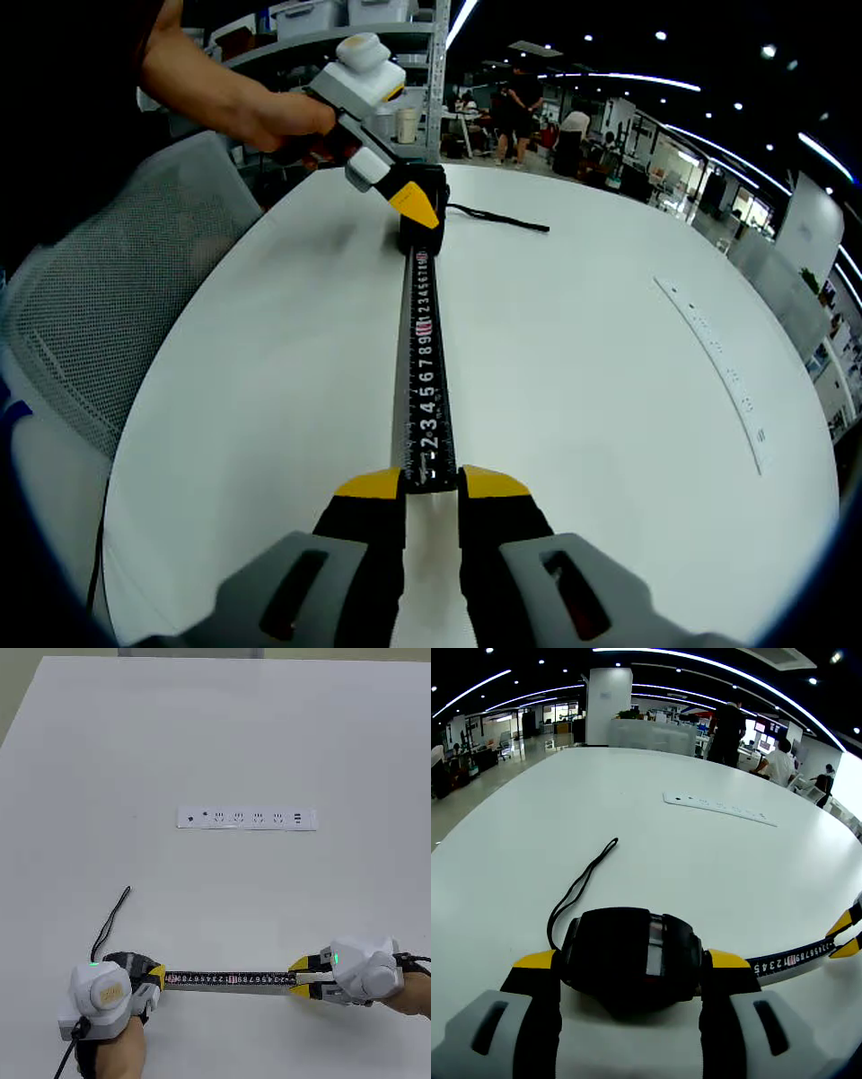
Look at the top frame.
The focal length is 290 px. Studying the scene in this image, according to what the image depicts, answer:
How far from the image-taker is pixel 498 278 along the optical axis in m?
0.274

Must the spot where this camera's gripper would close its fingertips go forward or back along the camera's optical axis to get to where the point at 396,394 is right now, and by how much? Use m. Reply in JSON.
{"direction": "forward", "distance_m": 0.055}

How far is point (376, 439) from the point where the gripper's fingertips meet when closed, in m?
0.050

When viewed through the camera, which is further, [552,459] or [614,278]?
[614,278]

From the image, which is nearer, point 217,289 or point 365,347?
point 365,347

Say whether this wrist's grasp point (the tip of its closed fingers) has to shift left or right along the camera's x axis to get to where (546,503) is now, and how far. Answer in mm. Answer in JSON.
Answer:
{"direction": "right", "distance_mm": 61}

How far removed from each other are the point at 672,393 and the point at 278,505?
31.2cm

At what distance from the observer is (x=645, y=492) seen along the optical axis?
13.0cm

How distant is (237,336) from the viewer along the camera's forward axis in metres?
0.204

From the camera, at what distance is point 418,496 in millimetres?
136

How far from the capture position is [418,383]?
0.504 feet

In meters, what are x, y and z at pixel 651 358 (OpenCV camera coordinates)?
(0.206, 0.025, 0.212)

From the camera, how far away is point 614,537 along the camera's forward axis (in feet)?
0.368

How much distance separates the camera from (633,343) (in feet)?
0.733

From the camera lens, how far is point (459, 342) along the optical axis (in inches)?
8.44

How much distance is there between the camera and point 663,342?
8.97 inches

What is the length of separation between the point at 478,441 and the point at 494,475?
0.070 meters

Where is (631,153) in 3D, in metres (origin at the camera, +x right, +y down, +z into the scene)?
(3.713, -3.364, 3.588)

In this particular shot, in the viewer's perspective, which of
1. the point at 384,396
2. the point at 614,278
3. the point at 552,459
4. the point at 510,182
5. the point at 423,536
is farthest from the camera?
the point at 510,182

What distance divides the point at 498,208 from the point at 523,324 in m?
0.258

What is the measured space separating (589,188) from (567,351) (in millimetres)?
635

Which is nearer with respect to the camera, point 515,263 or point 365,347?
point 365,347

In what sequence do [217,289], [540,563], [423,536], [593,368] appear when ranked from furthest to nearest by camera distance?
[217,289], [593,368], [423,536], [540,563]

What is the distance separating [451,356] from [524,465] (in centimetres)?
9.1

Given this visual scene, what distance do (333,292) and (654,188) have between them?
5665mm

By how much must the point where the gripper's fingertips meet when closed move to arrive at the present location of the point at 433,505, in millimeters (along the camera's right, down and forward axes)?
(-4, 31, 7)

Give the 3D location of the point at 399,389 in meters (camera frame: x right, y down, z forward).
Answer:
(-0.022, 0.037, 0.183)
